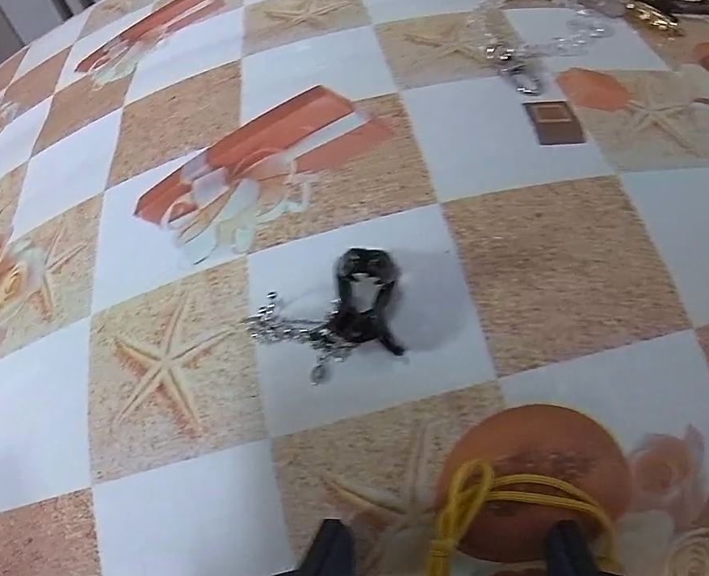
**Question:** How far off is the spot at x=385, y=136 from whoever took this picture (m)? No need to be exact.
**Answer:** Approximately 0.19m

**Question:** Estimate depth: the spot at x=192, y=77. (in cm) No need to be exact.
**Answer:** Approximately 24cm

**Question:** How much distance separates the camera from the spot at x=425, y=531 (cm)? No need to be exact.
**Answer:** Approximately 12cm

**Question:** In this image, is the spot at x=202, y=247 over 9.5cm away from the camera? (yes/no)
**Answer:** Yes

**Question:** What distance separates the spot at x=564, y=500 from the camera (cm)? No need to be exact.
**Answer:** Approximately 11cm

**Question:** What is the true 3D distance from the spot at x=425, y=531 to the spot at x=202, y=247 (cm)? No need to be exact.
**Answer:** Approximately 12cm

